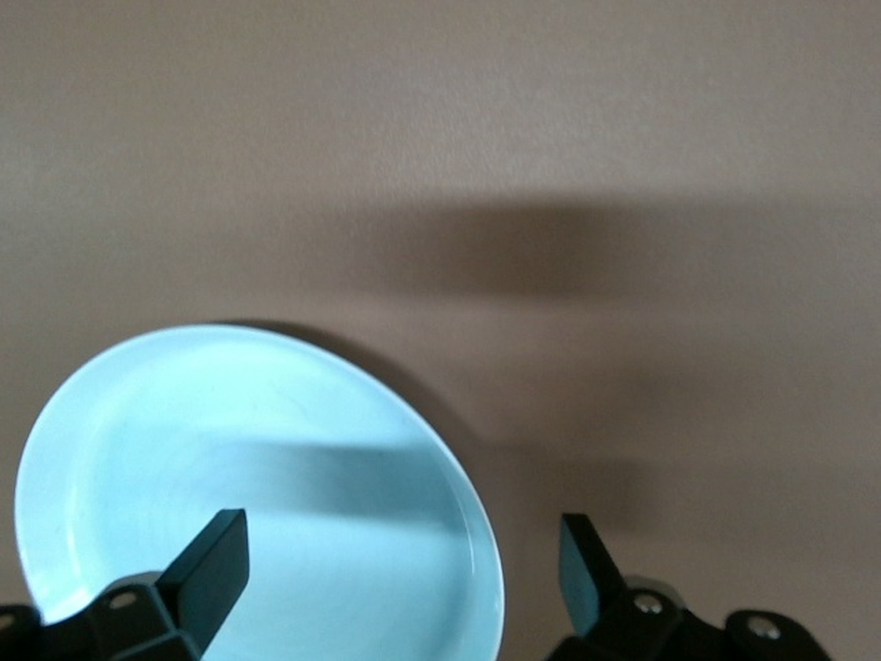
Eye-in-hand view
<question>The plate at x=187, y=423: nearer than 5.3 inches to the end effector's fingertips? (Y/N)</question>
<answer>Y.</answer>
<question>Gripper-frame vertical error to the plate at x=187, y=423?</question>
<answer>Up 0.9 inches.</answer>
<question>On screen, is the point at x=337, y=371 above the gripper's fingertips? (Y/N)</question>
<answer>Y.</answer>
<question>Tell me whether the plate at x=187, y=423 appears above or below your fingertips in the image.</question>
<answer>Above.</answer>
